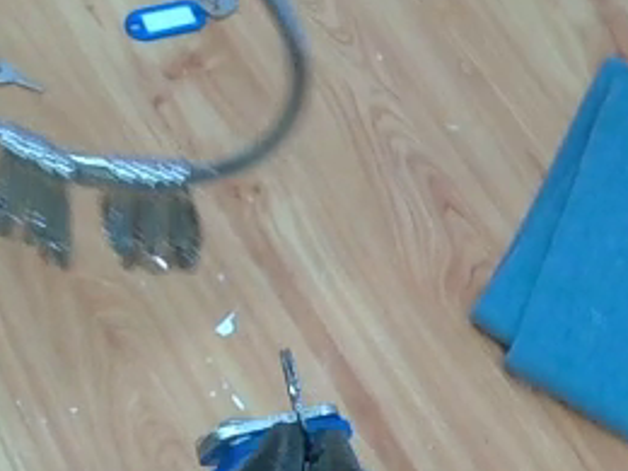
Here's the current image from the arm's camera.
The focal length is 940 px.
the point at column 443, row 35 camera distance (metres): 0.61
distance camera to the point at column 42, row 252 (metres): 0.49
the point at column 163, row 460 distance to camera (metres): 0.44
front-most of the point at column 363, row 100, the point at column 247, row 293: point at column 247, row 293
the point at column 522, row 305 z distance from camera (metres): 0.50
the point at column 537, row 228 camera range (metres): 0.53
